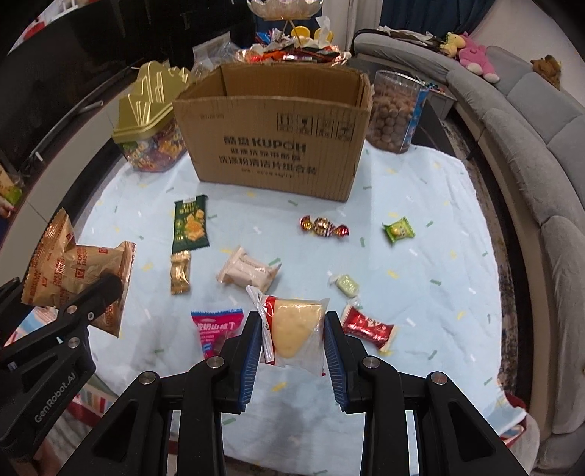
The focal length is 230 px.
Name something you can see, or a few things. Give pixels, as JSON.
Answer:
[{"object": "slippery clear-wrapped pastry", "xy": [295, 330]}]

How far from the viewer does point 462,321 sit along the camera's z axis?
0.744 ft

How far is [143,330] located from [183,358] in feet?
0.22

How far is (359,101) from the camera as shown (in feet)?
0.94

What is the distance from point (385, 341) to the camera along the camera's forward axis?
21.1 cm

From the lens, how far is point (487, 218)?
0.82m

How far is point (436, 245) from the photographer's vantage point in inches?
11.28

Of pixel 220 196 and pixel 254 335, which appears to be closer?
pixel 254 335

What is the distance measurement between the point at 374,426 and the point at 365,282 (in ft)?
0.75

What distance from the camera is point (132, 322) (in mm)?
231

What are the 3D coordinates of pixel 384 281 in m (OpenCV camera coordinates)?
(0.110, 0.050, 0.261)

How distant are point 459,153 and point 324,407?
1479 mm

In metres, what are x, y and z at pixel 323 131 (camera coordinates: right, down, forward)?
(0.033, -0.113, 0.228)

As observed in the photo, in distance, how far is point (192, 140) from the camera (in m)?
0.27

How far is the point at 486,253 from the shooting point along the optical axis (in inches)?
10.81

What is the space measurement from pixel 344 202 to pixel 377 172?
9.6 centimetres

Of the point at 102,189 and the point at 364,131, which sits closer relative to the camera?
the point at 364,131

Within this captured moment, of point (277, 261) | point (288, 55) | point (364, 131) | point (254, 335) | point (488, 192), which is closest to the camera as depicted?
point (254, 335)
